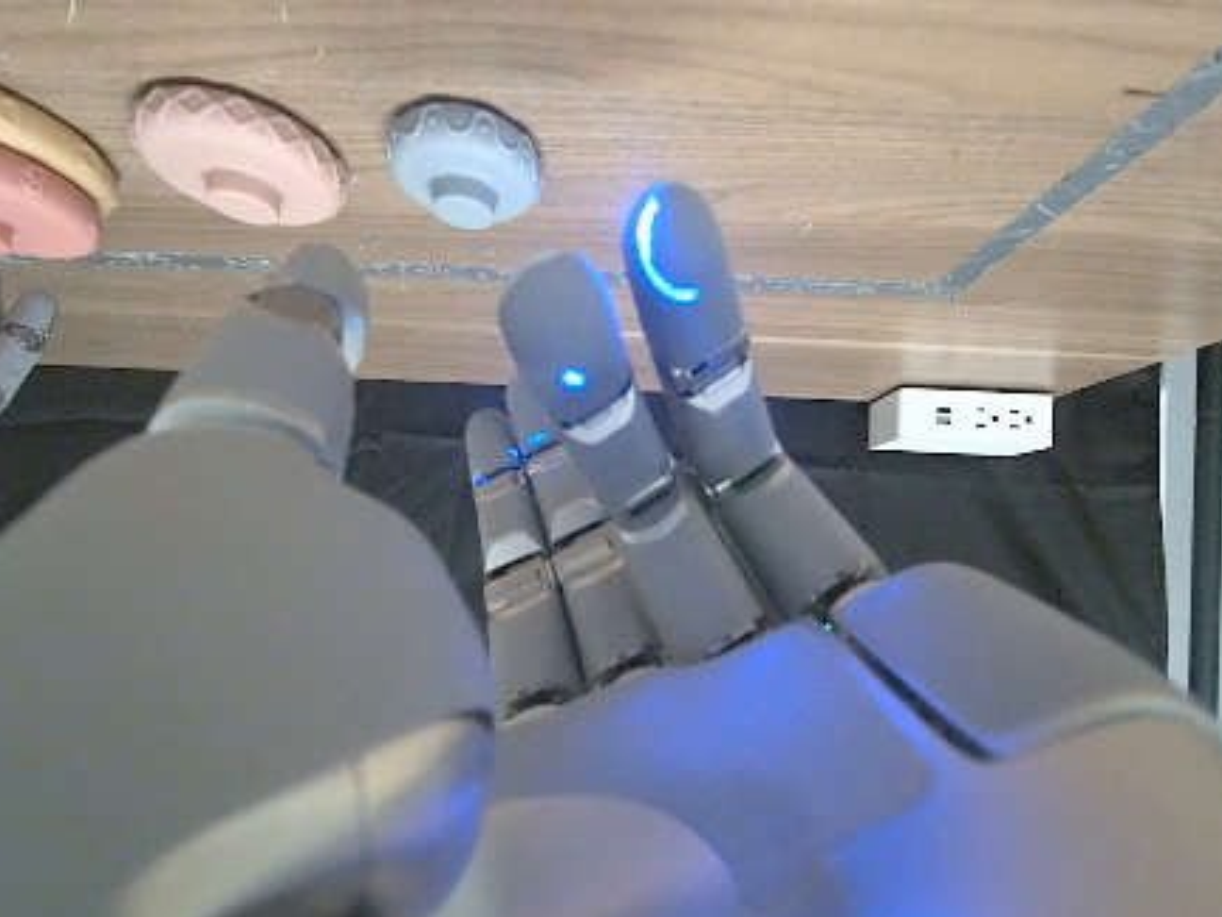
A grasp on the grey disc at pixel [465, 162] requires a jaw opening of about 6 centimetres.
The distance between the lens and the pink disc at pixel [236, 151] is 24 centimetres.
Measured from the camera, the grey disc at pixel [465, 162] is 24 centimetres away.
